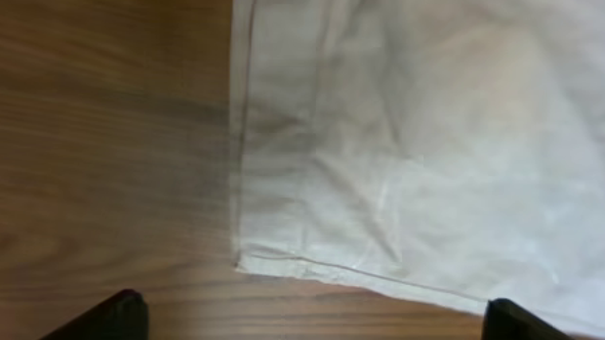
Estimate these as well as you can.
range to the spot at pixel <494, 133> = 0.193 m.
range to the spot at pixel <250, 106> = 0.186 m.
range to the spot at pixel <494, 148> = 0.196 m.
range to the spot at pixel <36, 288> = 0.245 m.
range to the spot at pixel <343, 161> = 0.201 m.
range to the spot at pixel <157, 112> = 0.188 m.
